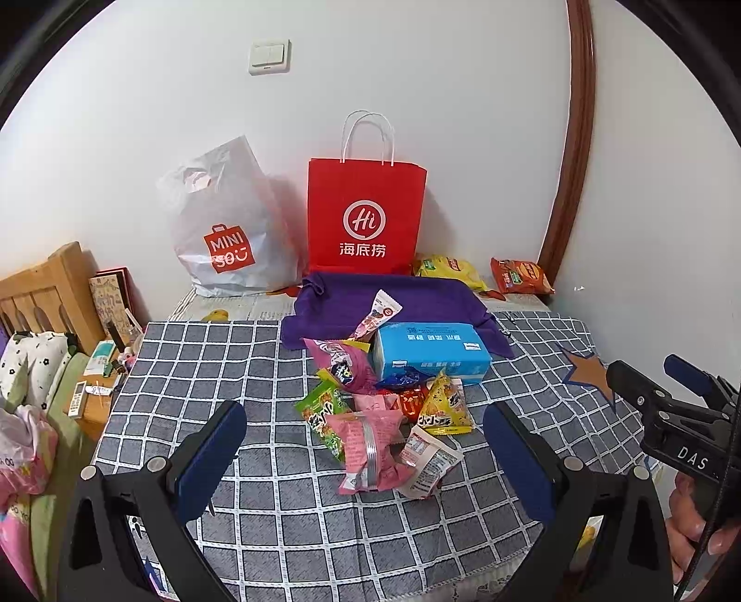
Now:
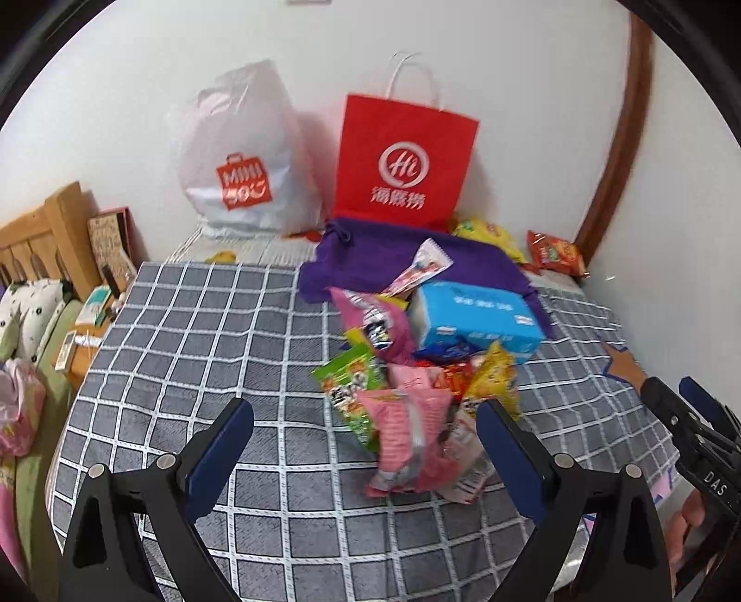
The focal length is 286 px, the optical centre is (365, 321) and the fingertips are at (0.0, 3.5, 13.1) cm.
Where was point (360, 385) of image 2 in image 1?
[328, 411]
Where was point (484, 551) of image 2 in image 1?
[445, 539]
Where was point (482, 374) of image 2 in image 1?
[430, 396]
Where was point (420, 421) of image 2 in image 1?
[373, 433]
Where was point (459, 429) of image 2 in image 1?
[412, 440]
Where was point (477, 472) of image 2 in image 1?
[431, 474]
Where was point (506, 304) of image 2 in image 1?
[455, 334]
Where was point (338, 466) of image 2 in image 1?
[317, 474]
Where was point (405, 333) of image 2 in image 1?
[366, 369]
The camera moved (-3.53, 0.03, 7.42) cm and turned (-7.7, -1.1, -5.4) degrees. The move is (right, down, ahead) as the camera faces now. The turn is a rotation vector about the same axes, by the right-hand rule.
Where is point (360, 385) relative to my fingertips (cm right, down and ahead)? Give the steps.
In image 1: (328, 411)
Lens distortion: small
With the camera's turn undone = (328, 411) rotated by (7.7, 1.1, 5.4) degrees = (328, 367)
Parallax in x = 328 − 360 = -32 px
Pixels from centre = 328 − 365 = -37 px
Depth = (focal length × move right − pixels from centre × move ahead) / parallax = (286 × (-3.53) − (-37) × 7.42) / (-32) = (-1009.58 − (-274.54)) / (-32) = -735.04 / (-32) = 23.0 cm
Right of the camera = (x − centre x) × depth / focal length = (360 − 365) × 23.0 / 286 = -0.4 cm
Down from the camera = (y − centre y) × depth / focal length = (385 − 321) × 23.0 / 286 = 5.1 cm
From the fingertips = (right, down, depth) − fingertips = (-0.4, 5.1, 23.0) − (0.0, 3.5, 13.1) = (-0.4, 1.6, 9.9) cm
Would the fingertips close on that exact spot? no
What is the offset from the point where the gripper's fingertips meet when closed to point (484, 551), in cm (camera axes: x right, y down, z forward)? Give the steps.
In image 1: (445, 539)
Lens distortion: too large to triangulate
Depth ≈ 16.2 cm
Right of the camera ≈ 9.9 cm
Down from the camera ≈ 19.0 cm
From the fingertips = (right, down, depth) − fingertips = (9.9, 19.0, 16.2) − (0.0, 3.5, 13.1) = (9.9, 15.5, 3.1) cm
Would the fingertips close on that exact spot? no
